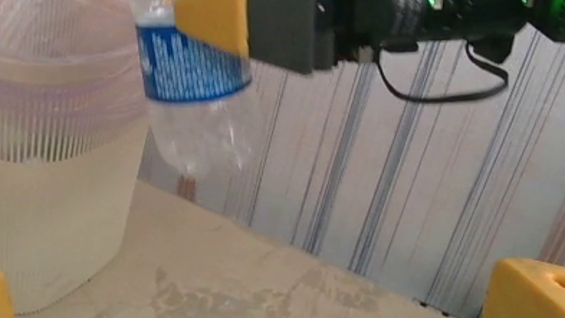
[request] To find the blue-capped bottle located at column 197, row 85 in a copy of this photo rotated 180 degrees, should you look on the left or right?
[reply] right
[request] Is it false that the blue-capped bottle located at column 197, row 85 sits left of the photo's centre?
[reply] no
